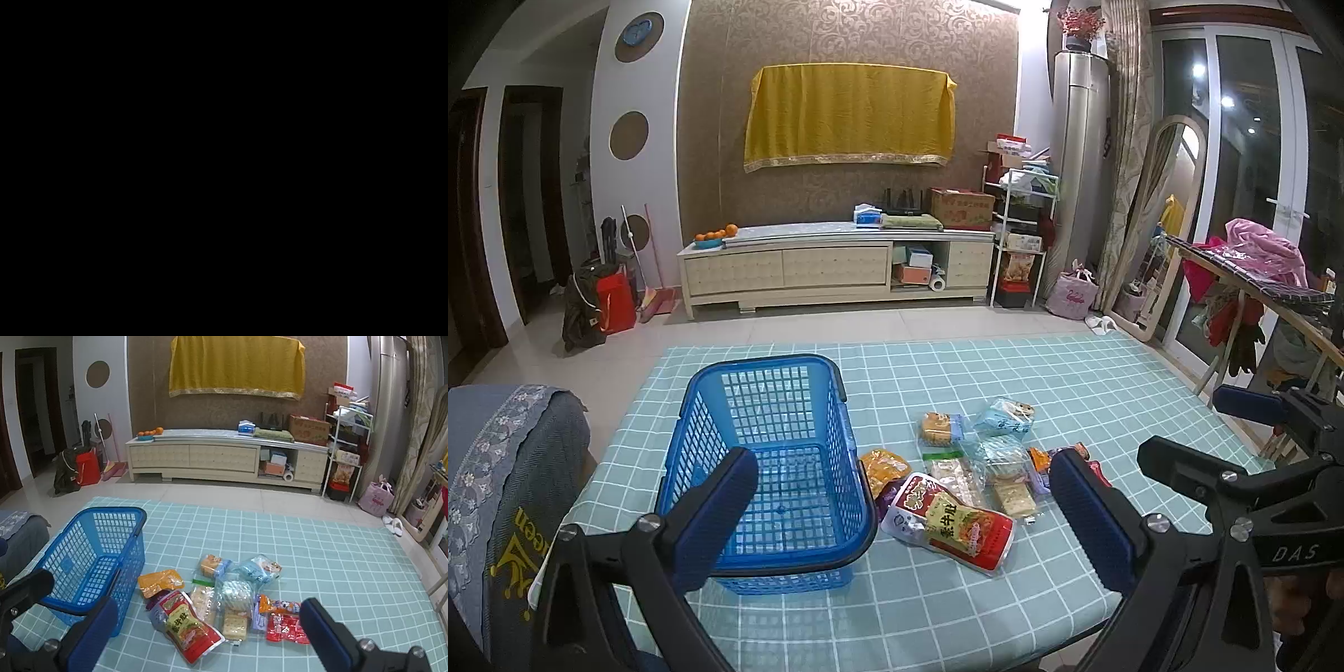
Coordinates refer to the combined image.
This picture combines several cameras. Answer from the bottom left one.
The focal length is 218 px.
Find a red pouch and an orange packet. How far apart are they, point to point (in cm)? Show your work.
Red pouch: at (188, 628), depth: about 33.1 cm
Orange packet: at (160, 581), depth: about 43.8 cm
Offset across the image: about 8.9 cm
Depth offset = 43.8 - 33.1 = 10.7 cm
Distance = sqrt(offset across the image^2 + depth offset^2) = sqrt(8.9^2 + 10.7^2) = 13.9 cm
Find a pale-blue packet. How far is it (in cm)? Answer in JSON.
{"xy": [259, 568], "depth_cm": 43.0}
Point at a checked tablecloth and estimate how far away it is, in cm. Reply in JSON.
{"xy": [314, 565], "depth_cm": 48.3}
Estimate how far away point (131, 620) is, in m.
0.37
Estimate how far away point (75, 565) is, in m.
0.40
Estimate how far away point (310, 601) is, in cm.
9.5
